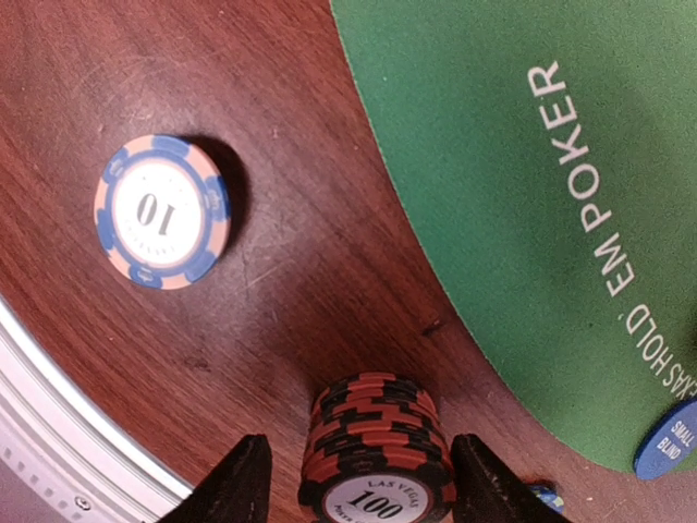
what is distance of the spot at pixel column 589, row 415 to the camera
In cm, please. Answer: ~10.8 centimeters
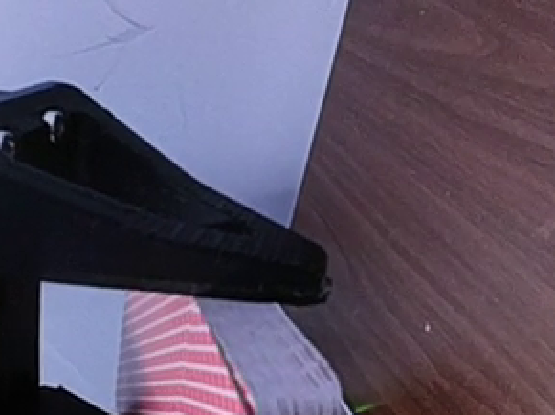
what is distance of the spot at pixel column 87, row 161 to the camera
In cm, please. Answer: ~13.9 centimeters
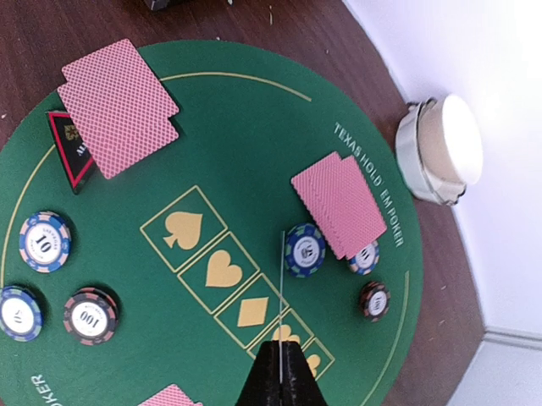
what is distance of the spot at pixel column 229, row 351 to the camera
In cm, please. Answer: ~21.7 centimeters
